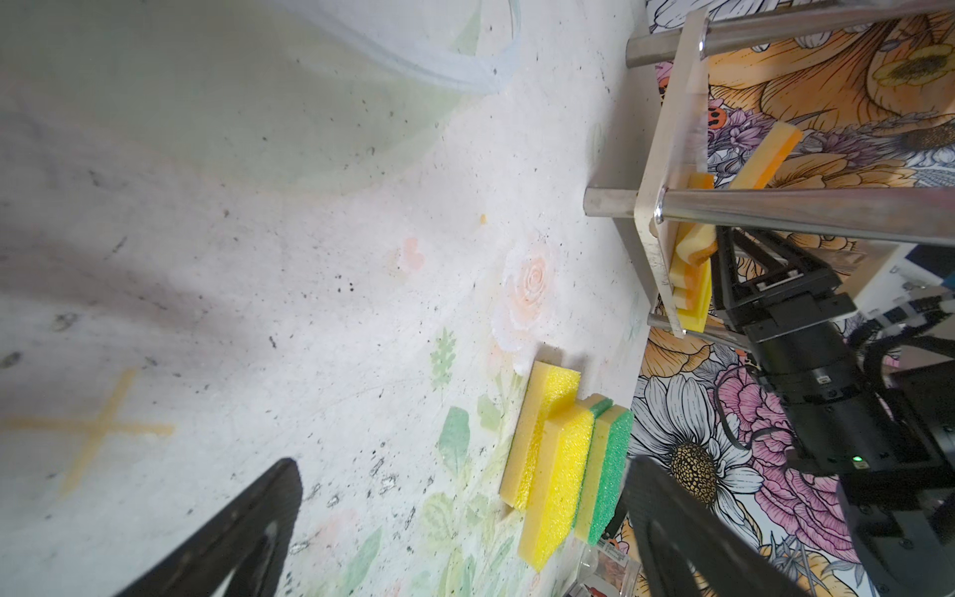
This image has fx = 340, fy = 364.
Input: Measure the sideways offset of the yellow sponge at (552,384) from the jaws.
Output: right 7.3 cm
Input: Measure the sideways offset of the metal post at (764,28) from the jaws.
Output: right 25.0 cm
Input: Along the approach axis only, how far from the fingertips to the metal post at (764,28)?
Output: 28.1 cm
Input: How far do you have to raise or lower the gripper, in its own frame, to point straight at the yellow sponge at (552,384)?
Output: down 10.9 cm
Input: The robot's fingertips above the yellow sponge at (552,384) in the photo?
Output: no
